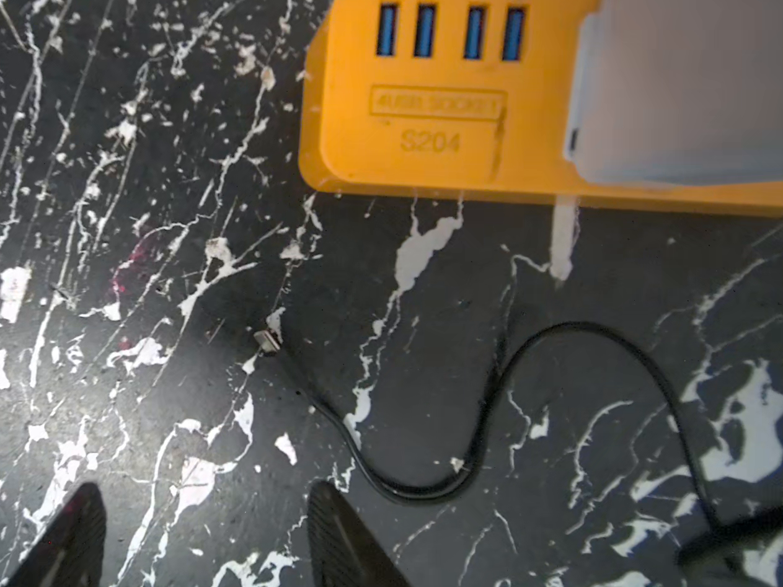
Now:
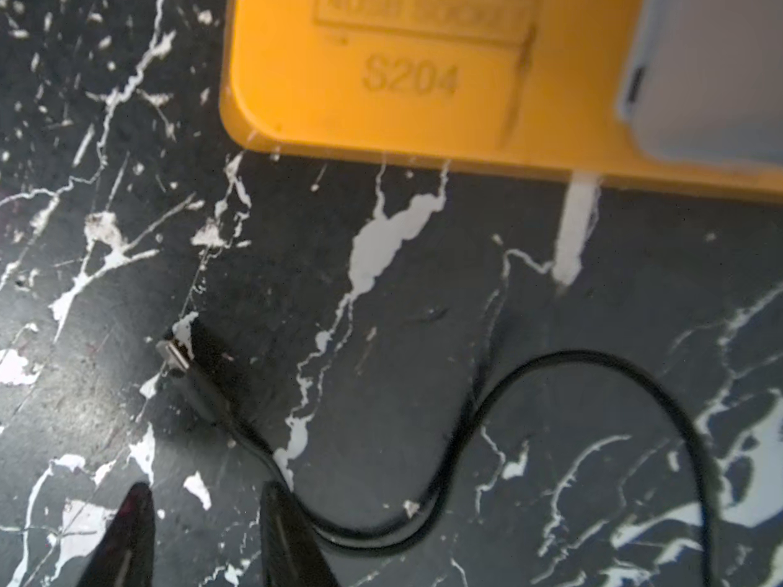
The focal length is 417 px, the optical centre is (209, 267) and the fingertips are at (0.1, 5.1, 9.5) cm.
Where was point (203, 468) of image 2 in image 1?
[290, 430]
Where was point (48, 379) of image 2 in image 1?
[176, 360]
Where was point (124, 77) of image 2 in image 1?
[234, 148]
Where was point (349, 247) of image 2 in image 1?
[394, 256]
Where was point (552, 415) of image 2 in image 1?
[564, 383]
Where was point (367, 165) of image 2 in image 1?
[404, 198]
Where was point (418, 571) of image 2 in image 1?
[467, 520]
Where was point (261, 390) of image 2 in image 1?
[333, 366]
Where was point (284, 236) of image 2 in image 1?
[347, 250]
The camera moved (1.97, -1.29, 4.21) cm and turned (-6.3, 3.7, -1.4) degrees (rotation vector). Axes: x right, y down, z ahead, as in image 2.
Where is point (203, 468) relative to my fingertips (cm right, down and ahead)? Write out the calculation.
Same point in image 1: (290, 430)
Lens distortion: small
Without the rotation = (290, 430) rotated by (6.3, -3.7, 1.4) degrees = (257, 379)
Parallax in y = 379 - 468 = -89 px
Pixels from centre = 379 - 267 = 112 px
Depth = (focal length * move down - pixels from centre * move ahead) / parallax = (417 * (-1.29) - 112 * 4.21) / (-89) = (-537.93 - 471.52) / (-89) = -1009.45 / (-89) = 11.3 cm
Right of the camera ≈ -0.1 cm
Down from the camera ≈ 5.1 cm
From the fingertips = (right, down, depth) - fingertips = (-0.1, 5.1, 11.3) - (0.1, 5.1, 9.5) = (-0.2, 0.0, 1.8) cm
Between the fingers? no
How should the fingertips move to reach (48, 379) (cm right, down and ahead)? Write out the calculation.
Same point in image 1: (176, 360)
Lens distortion: small
Without the rotation = (176, 360) rotated by (6.3, -3.7, 1.4) degrees = (148, 312)
Parallax in x = 148 - 48 = 100 px
Pixels from centre = 148 - 209 = -61 px
Depth = (focal length * move right - pixels from centre * move ahead) / parallax = (417 * 1.97 - (-61) * 4.21) / 100 = (821.49 - (-256.81)) / 100 = 1078.3 / 100 = 10.8 cm
Right of the camera ≈ -4.2 cm
Down from the camera ≈ 2.7 cm
From the fingertips = (right, down, depth) - fingertips = (-4.2, 2.7, 10.8) - (0.1, 5.1, 9.5) = (-4.3, -2.4, 1.3) cm
Between the fingers? no
